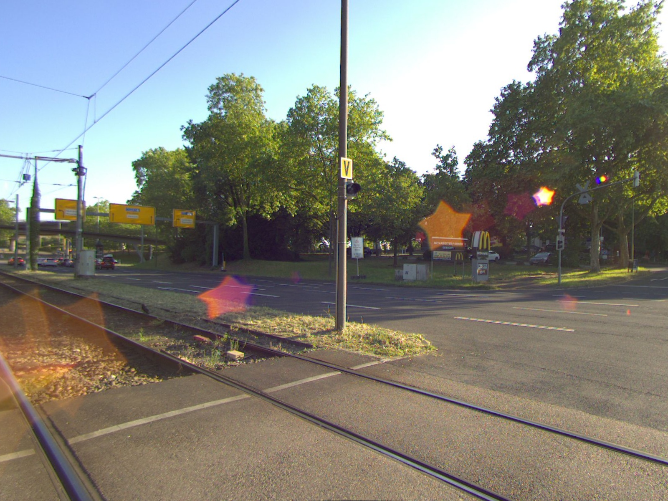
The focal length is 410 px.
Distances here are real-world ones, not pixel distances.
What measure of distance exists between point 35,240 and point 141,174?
4547 centimetres

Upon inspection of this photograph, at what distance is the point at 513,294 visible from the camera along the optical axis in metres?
18.6

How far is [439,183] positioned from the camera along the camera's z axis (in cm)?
3021

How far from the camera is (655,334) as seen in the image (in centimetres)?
859

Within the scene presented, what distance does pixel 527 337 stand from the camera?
8283mm

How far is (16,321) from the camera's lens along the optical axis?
10.4 m

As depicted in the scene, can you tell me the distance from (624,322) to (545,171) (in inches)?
926

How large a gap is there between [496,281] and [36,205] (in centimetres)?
3928

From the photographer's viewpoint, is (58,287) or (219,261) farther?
(219,261)

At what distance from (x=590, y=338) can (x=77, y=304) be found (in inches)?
593

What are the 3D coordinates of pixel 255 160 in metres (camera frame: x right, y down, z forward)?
(-6.96, -7.77, 37.37)

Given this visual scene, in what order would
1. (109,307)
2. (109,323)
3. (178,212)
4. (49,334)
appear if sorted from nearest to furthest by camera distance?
1. (49,334)
2. (109,323)
3. (109,307)
4. (178,212)

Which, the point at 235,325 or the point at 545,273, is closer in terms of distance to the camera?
the point at 235,325

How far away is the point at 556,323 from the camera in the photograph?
32.5ft

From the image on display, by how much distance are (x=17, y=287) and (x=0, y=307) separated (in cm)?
760

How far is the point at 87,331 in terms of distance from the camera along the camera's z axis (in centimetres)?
918

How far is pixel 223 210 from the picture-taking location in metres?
57.9

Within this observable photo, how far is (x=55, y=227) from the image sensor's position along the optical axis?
7849 centimetres

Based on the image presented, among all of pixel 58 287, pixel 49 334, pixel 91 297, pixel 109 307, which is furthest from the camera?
pixel 58 287

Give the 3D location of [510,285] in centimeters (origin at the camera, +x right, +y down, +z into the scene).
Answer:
(1073, 207, 2440)

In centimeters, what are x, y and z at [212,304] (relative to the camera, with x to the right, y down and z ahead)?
(-345, 151, 1198)

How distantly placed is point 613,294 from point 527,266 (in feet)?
67.1

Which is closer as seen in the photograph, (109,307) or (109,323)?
(109,323)
